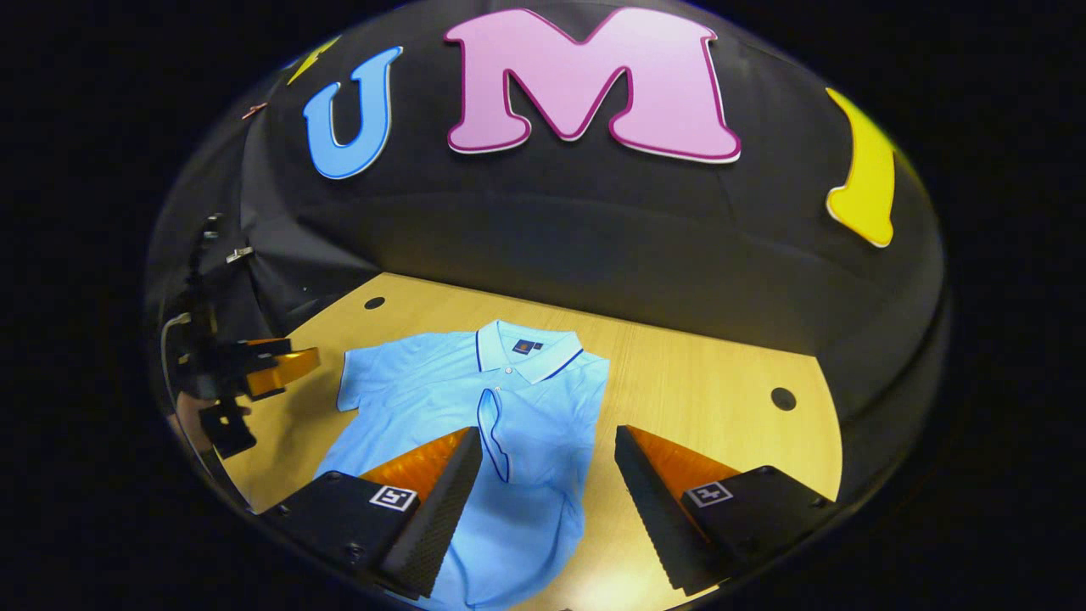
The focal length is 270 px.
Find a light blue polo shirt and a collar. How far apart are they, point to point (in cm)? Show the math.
Light blue polo shirt: pixel (506, 378), depth ≈ 37.0 cm
Collar: pixel (545, 363), depth ≈ 39.1 cm
Gap in the image plane ≈ 5.8 cm
Depth gap = 39.1 - 37.0 = 2.1 cm
Distance = sqrt(gap in the image plane^2 + depth gap^2) = sqrt(5.8^2 + 2.1^2) = 6.2 cm
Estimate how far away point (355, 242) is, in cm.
54.4
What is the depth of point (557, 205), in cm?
33.6
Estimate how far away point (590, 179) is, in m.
0.29
